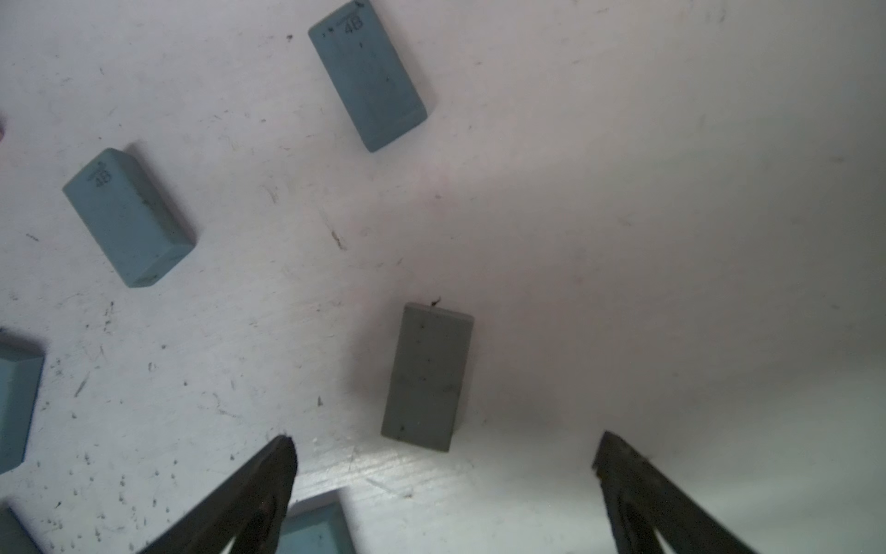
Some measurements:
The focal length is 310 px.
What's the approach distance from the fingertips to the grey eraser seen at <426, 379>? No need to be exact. about 2 centimetres
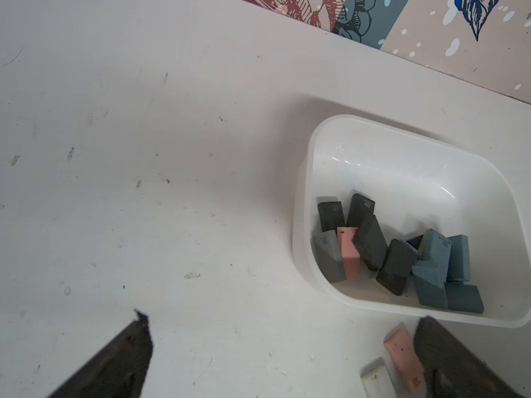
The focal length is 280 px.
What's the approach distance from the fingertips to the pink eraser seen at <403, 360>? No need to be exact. about 10 centimetres
